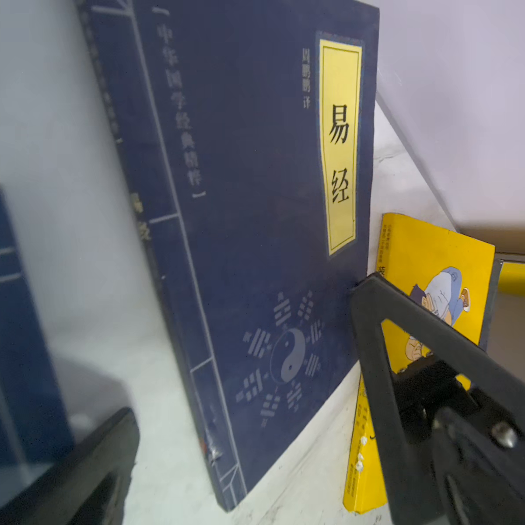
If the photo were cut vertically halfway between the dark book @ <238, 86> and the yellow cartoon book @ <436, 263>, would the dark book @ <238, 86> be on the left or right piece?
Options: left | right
left
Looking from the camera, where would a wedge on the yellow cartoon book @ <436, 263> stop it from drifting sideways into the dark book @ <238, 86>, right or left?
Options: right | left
left
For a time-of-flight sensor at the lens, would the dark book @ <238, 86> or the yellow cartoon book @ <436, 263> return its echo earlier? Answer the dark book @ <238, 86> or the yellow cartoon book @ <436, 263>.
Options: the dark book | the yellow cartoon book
the dark book
